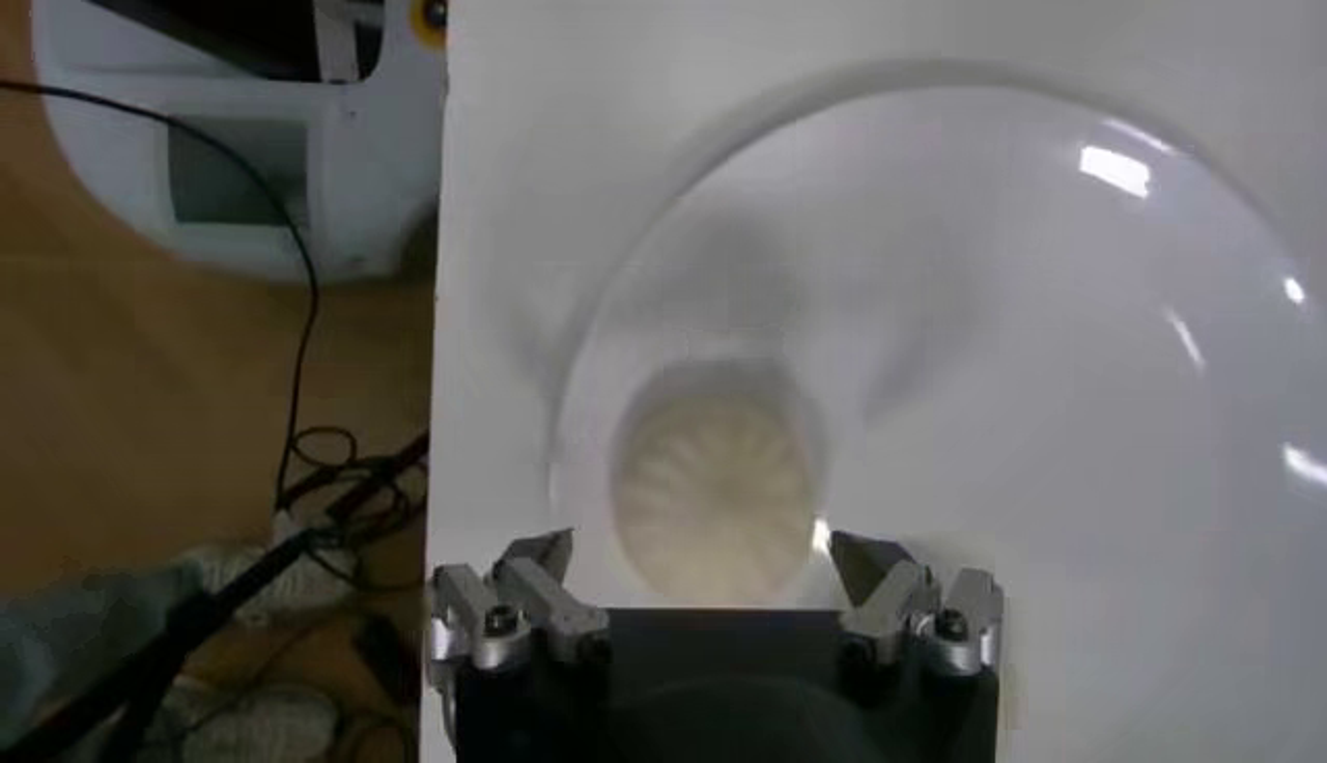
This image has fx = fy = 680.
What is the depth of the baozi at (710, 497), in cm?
25.3
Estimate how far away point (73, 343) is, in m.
1.05
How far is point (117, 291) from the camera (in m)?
1.04
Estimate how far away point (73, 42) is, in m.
0.80
